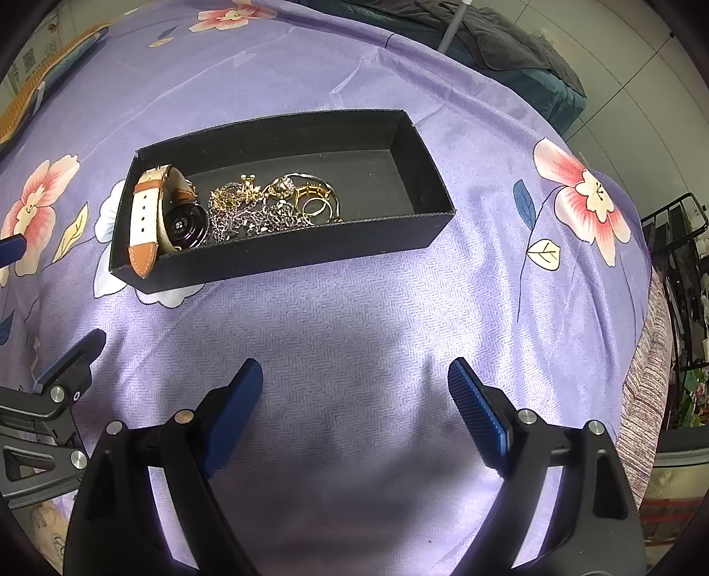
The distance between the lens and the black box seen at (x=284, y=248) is 14 cm.
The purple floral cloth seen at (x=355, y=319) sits 16 cm from the camera.
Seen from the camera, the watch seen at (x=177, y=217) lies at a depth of 15 cm.
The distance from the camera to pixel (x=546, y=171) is 22 cm.
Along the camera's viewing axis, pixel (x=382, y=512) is 12 cm out.
